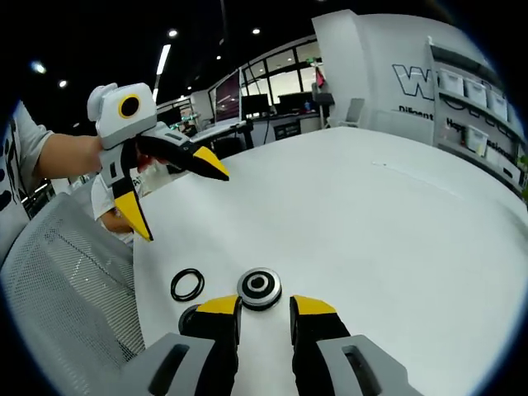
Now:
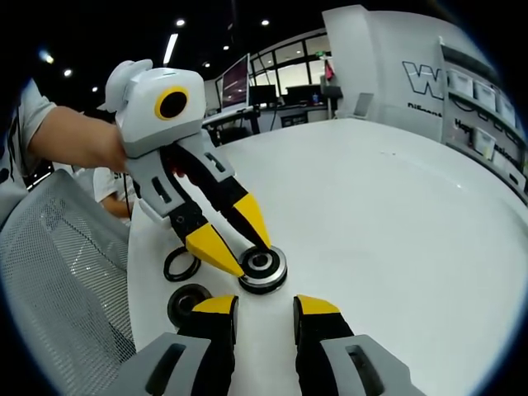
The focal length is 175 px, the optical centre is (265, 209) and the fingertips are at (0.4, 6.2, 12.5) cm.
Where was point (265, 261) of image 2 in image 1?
[262, 282]
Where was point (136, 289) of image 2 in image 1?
[146, 309]
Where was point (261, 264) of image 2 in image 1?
[259, 286]
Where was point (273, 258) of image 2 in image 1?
[269, 280]
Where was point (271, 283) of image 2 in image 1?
[268, 301]
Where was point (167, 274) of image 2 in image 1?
[174, 294]
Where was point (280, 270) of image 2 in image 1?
[276, 289]
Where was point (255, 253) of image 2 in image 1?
[253, 276]
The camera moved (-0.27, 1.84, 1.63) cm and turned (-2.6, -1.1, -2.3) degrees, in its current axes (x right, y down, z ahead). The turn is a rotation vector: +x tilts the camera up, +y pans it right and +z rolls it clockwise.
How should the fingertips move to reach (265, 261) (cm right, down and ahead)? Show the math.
In image 1: (262, 282)
Lens distortion: too large to triangulate
Estimated depth ~ 14.0 cm
Right of the camera ~ -0.1 cm
Down from the camera ~ 4.3 cm
From the fingertips = (right, down, depth) - fingertips = (-0.1, 4.3, 14.0) - (0.4, 6.2, 12.5) = (-0.5, -1.9, 1.5) cm
Would closing now pinch that exact spot? no
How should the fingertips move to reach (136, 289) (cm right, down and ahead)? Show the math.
In image 1: (146, 309)
Lens distortion: too large to triangulate
Estimated depth ~ 14.0 cm
Right of the camera ~ -14.4 cm
Down from the camera ~ 9.0 cm
From the fingertips = (right, down, depth) - fingertips = (-14.4, 9.0, 14.0) - (0.4, 6.2, 12.5) = (-14.8, 2.8, 1.5) cm
Would closing now pinch that exact spot? no
